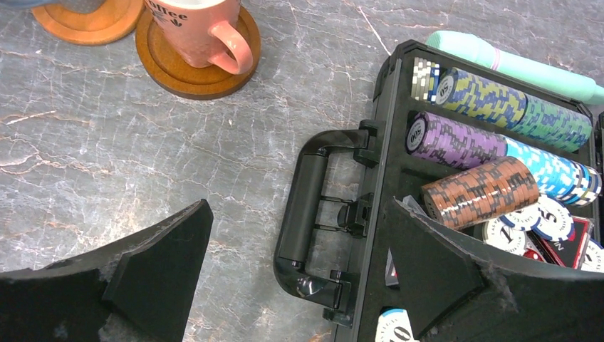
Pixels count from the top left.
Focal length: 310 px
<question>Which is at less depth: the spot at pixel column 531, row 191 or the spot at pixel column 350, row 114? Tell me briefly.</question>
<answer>The spot at pixel column 531, row 191 is closer.</answer>
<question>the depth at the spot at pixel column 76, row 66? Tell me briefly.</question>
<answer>10.3 in.</answer>
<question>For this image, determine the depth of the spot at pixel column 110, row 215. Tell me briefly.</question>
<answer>That's 9.4 in.</answer>
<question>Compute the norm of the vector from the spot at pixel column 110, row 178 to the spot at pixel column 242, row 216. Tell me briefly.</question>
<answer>Best guess: 4.3 in.</answer>
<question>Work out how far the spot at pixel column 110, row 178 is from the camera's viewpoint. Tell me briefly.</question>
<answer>It's 9.7 in away.</answer>
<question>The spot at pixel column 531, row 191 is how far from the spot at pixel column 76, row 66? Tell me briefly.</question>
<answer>Looks like 14.6 in.</answer>
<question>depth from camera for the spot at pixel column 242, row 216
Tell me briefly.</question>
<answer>Its depth is about 10.2 in.</answer>
